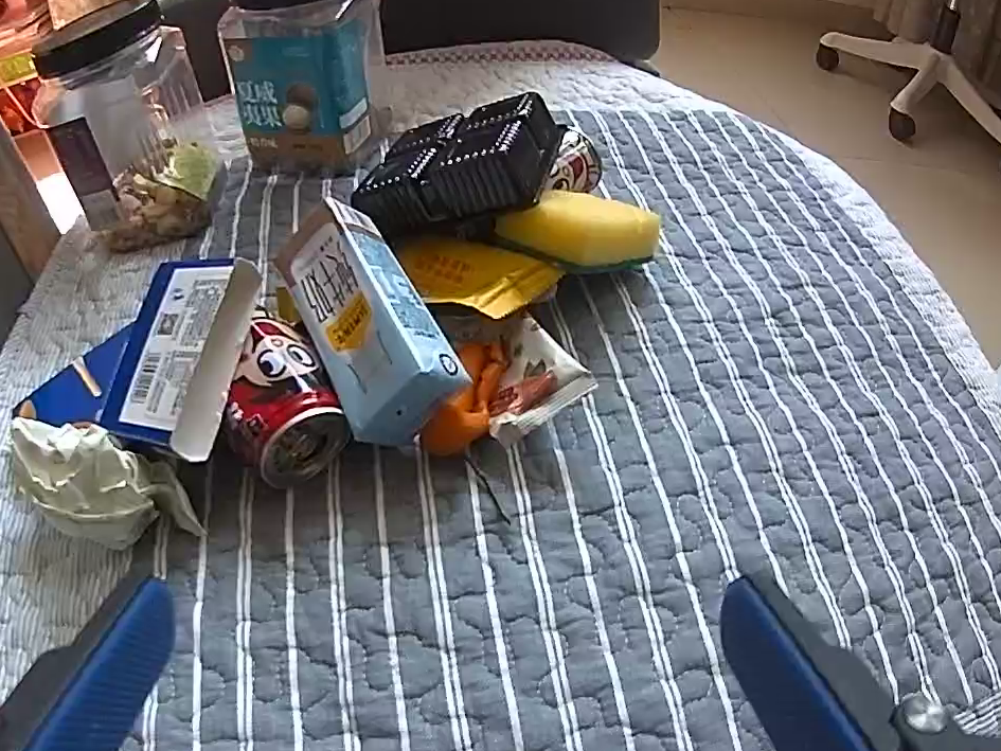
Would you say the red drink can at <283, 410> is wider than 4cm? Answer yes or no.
Yes
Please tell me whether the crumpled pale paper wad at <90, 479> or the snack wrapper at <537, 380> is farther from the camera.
The snack wrapper is farther.
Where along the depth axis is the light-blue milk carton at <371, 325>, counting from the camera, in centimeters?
I'd estimate 28.3cm.
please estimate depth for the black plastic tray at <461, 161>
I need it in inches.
The black plastic tray at <461, 161> sits about 13.0in away.
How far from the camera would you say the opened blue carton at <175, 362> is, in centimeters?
About 27.4cm.
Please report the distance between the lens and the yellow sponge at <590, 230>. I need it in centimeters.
The depth is 31.9cm.
